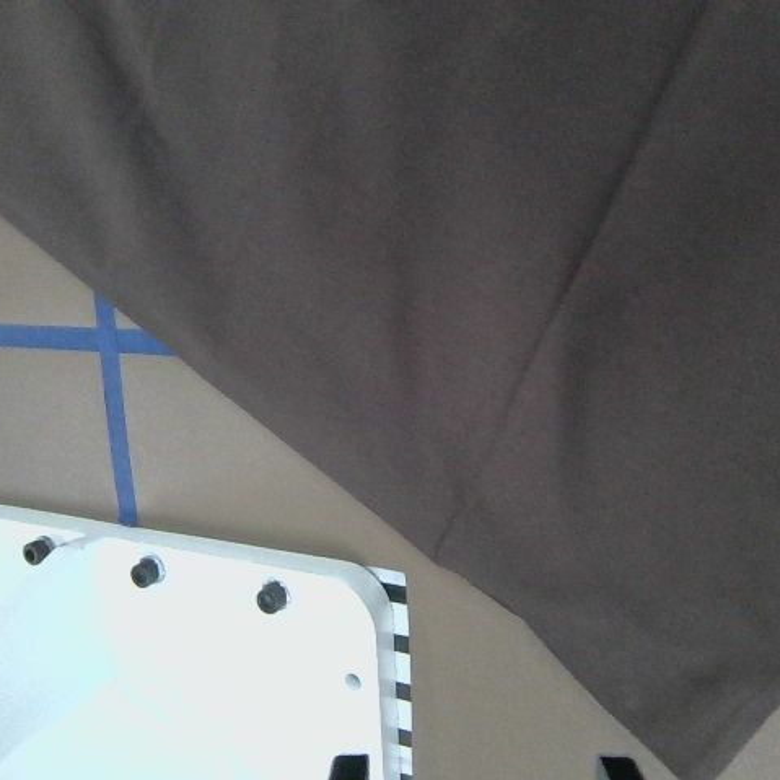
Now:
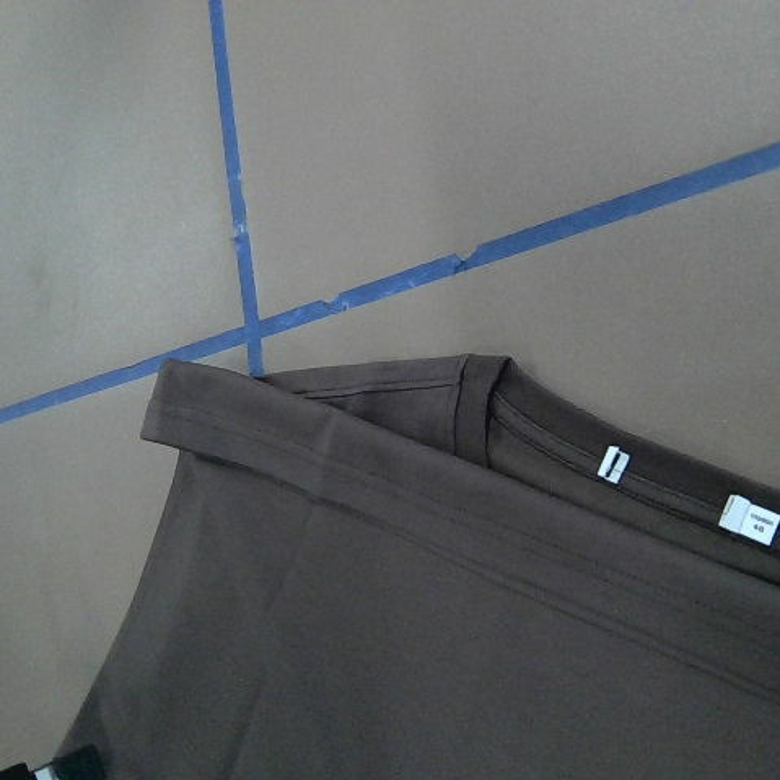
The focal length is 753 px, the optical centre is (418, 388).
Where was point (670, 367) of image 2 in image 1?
out of view
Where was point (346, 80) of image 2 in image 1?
out of view
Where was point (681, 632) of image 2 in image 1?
out of view
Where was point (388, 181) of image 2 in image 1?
out of view
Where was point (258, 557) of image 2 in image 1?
out of view
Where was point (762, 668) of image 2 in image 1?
out of view
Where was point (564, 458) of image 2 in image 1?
out of view
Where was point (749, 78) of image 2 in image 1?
out of view
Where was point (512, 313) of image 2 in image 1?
out of view
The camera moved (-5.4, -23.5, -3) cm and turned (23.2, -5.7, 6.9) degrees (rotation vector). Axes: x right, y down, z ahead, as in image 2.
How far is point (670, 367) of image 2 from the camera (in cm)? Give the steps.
In image 1: out of view, so can't triangulate
Estimated depth ≈ 30.2 cm
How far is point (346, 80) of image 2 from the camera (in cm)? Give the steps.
In image 1: out of view, so can't triangulate
Estimated depth ≈ 39.8 cm
